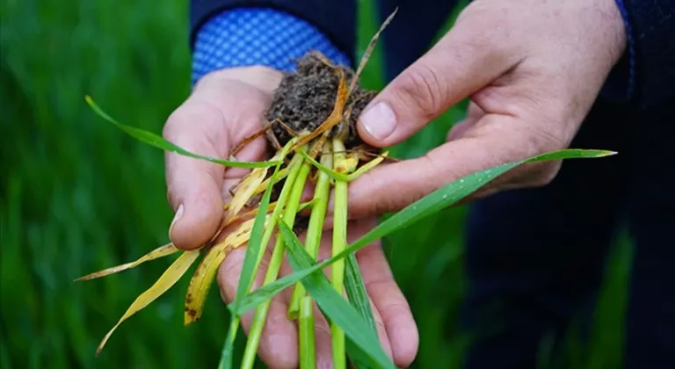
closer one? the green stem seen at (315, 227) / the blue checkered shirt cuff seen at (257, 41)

The green stem

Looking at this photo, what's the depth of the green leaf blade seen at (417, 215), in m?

0.461m

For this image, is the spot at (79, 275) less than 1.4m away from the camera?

Yes

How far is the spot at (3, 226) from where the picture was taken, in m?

0.756m

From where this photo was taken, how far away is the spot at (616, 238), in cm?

80.8cm

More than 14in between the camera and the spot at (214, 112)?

Yes

